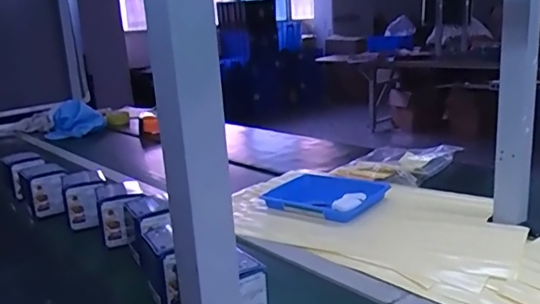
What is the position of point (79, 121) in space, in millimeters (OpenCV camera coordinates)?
(-798, -127, 2104)

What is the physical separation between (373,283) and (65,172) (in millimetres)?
751

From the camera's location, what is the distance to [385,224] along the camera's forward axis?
890 millimetres

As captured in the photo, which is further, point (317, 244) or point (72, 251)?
point (72, 251)

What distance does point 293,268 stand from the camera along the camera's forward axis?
31.96 inches

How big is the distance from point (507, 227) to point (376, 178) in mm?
334

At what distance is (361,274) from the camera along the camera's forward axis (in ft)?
2.476

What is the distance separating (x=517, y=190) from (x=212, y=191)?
0.606 m

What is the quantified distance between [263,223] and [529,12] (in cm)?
57.8

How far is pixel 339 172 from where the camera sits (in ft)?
3.828

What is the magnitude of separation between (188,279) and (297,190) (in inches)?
26.12

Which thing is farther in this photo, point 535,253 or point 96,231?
point 96,231

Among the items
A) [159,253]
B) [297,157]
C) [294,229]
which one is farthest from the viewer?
[297,157]

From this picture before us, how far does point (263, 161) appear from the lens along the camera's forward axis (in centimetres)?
144.0

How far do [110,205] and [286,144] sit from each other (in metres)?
0.746

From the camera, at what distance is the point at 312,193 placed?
3.507 ft

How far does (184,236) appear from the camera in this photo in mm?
424

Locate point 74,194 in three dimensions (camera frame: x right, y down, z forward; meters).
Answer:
(-0.389, 0.085, 1.000)

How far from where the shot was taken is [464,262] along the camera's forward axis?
2.384 ft

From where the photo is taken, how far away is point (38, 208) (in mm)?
1099

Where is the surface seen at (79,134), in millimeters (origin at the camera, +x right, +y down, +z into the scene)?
(-810, -75, 2143)

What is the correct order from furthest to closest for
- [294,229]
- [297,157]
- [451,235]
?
1. [297,157]
2. [294,229]
3. [451,235]

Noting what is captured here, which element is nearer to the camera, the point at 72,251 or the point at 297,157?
the point at 72,251
